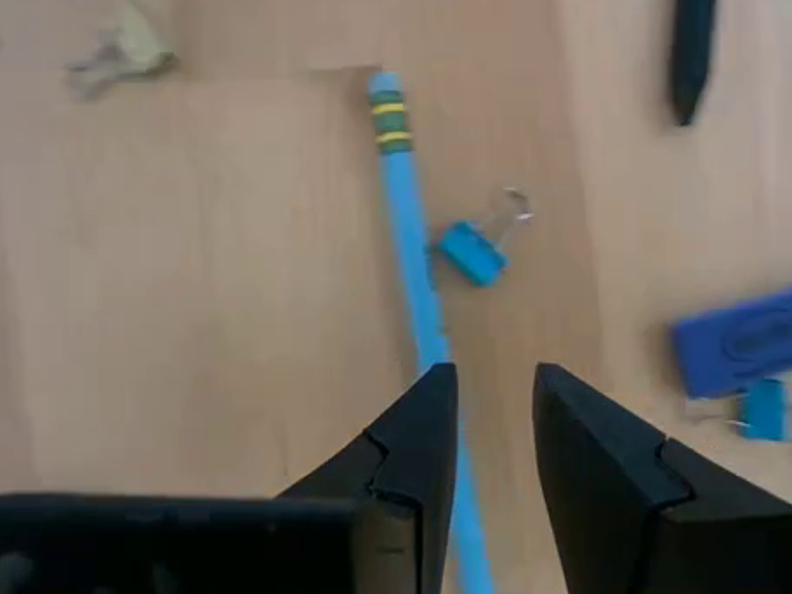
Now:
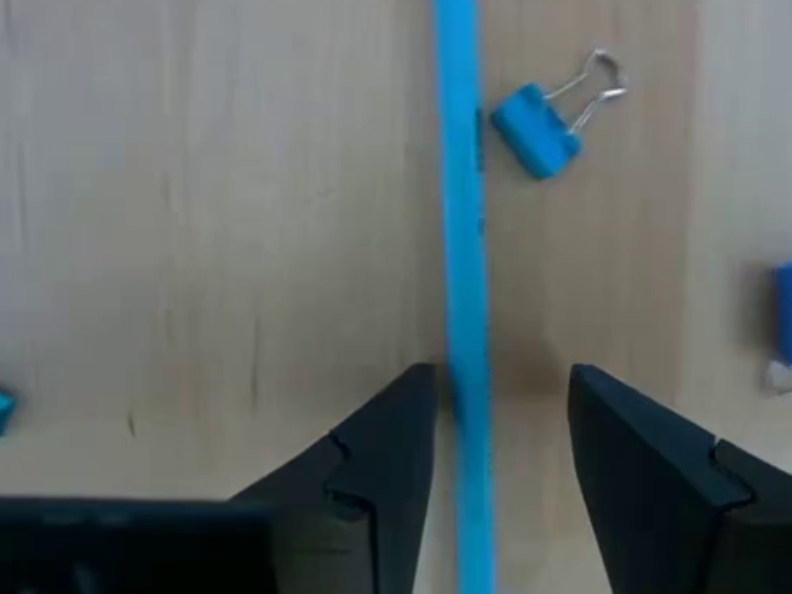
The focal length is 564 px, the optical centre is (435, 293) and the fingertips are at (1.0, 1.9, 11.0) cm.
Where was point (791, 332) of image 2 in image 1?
[690, 372]
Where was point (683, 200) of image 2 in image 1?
[590, 285]
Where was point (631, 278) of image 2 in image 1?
[562, 349]
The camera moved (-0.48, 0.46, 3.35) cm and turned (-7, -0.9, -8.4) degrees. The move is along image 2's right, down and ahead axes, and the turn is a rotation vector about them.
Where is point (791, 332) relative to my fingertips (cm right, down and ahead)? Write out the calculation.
In image 1: (690, 372)
Lens distortion: small
Corrected for the turn = (690, 372) rotated by (7, 0.9, 8.4) degrees = (688, 340)
Shift in x = 688 - 791 = -103 px
Pixels from centre = 688 - 435 = 253 px
Depth = (focal length · move right - pixels from centre · move ahead) / shift = (564 · (-0.48) - 253 · 3.35) / (-103) = (-270.72 - 847.55) / (-103) = -1118.27 / (-103) = 10.9 cm
Right of the camera = (x - centre x) · depth / focal length = (791 - 435) · 10.9 / 564 = 6.9 cm
Down from the camera = (y - centre y) · depth / focal length = (332 - 293) · 10.9 / 564 = 0.8 cm
Offset = (right, down, depth) - fingertips = (6.9, 0.8, 10.9) - (1.0, 1.9, 11.0) = (5.9, -1.1, -0.1) cm
Between the fingers? no
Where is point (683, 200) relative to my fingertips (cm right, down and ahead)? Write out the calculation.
In image 1: (590, 285)
Lens distortion: small
Corrected for the turn = (590, 285) rotated by (7, 0.9, 8.4) degrees = (605, 239)
Shift in x = 605 - 683 = -78 px
Pixels from centre = 605 - 435 = 170 px
Depth = (focal length · move right - pixels from centre · move ahead) / shift = (564 · (-0.48) - 170 · 3.35) / (-78) = (-270.72 - 569.5) / (-78) = -840.22 / (-78) = 10.8 cm
Right of the camera = (x - centre x) · depth / focal length = (683 - 435) · 10.8 / 564 = 4.7 cm
Down from the camera = (y - centre y) · depth / focal length = (200 - 293) · 10.8 / 564 = -1.8 cm
Offset = (right, down, depth) - fingertips = (4.7, -1.8, 10.8) - (1.0, 1.9, 11.0) = (3.7, -3.7, -0.2) cm
Between the fingers? no
